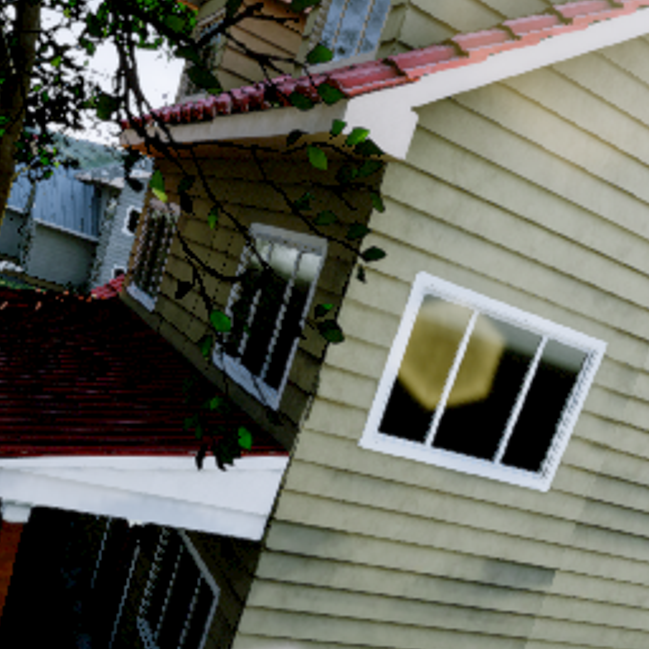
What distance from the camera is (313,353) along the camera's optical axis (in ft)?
20.4

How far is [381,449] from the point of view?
6.38 meters

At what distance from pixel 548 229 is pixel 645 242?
1005 mm

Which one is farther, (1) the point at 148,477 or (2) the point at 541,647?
(2) the point at 541,647

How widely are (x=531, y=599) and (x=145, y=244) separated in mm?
8057

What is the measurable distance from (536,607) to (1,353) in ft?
18.9

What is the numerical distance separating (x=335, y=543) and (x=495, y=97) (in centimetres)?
352

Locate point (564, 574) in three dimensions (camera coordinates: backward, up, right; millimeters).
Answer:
(-7392, -2396, 2318)

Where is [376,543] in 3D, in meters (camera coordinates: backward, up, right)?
(-6.53, -1.83, 0.44)

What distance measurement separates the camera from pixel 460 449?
674cm

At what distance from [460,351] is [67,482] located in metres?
3.13

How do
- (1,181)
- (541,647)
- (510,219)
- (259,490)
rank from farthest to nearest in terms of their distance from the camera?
(1,181)
(541,647)
(510,219)
(259,490)

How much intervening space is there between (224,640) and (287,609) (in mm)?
578

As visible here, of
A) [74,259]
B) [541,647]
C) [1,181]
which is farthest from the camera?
[74,259]

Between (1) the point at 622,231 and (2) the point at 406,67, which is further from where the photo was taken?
(1) the point at 622,231

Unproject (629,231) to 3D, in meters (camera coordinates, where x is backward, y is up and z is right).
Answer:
(-6.94, 0.72, 2.55)

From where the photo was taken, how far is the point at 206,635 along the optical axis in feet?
21.8

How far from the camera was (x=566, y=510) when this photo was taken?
7.24m

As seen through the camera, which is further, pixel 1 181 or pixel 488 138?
pixel 1 181

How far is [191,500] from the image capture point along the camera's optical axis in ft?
19.3

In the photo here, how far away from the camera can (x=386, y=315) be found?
6224 mm

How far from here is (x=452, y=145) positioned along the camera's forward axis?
6199 mm

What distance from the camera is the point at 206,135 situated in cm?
871
